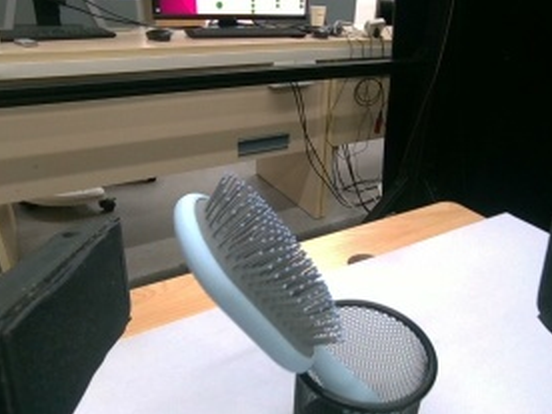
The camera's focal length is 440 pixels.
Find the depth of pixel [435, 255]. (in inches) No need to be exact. 21 inches
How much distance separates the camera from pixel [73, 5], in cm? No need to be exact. 164 centimeters
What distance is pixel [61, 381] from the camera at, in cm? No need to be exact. 7 centimeters
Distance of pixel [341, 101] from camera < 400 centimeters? Yes
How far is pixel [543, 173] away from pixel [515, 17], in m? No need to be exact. 0.50 meters
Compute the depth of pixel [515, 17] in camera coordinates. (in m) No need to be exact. 1.32 meters
